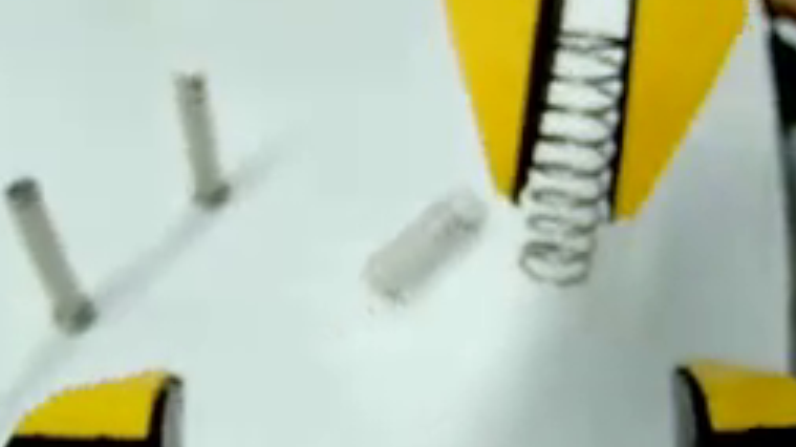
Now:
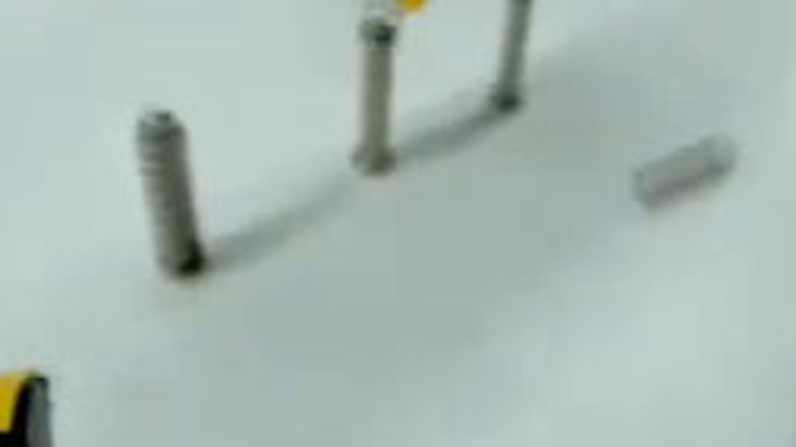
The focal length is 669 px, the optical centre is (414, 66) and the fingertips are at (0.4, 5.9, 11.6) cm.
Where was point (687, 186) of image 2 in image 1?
[435, 260]
